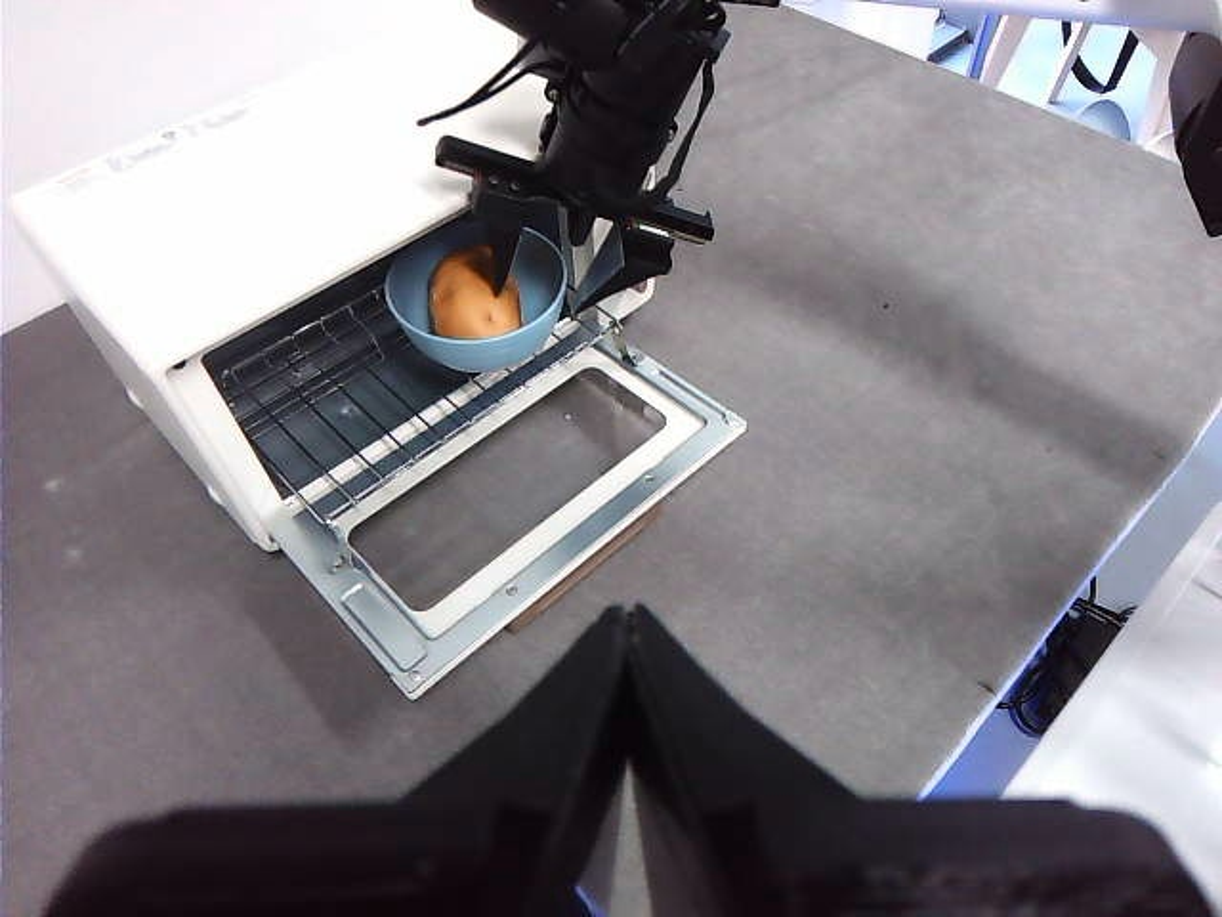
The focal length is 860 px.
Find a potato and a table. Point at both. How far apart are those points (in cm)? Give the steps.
Potato: at (470, 293), depth ≈ 58.7 cm
Table: at (900, 344), depth ≈ 71.4 cm
Gap in the image plane ≈ 33.1 cm
Depth gap = 71.4 − 58.7 = 12.7 cm
Distance = √(gap in the image plane² + depth gap²) = √(33.1² + 12.7²) = 35.5 cm
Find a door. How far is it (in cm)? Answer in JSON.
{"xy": [526, 499], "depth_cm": 63.0}
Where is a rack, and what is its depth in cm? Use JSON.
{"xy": [354, 392], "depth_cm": 65.3}
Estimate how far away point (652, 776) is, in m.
0.100
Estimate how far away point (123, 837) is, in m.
0.056
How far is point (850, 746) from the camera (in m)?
0.513
